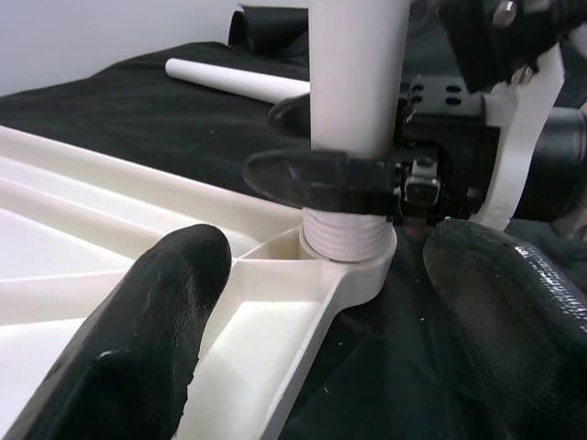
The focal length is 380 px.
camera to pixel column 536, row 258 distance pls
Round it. 0.07 metres.
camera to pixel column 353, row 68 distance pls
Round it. 0.13 metres.
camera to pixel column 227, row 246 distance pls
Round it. 0.10 metres.
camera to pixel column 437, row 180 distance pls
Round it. 0.14 metres.
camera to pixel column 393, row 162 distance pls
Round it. 0.14 metres.
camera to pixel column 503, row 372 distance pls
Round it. 0.07 metres.
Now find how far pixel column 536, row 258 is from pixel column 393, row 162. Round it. 0.08 metres.
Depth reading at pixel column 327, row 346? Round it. 0.18 metres.
